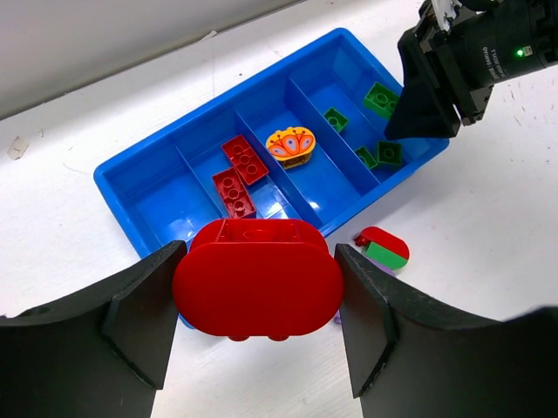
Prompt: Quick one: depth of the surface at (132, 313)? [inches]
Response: 3.6 inches

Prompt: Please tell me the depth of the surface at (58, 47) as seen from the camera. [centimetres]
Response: 42.2 centimetres

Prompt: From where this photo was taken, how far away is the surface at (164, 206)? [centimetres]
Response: 42.9 centimetres

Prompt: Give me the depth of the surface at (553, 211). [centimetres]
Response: 45.6 centimetres

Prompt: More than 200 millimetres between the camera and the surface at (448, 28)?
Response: yes

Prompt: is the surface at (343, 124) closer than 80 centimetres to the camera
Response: yes

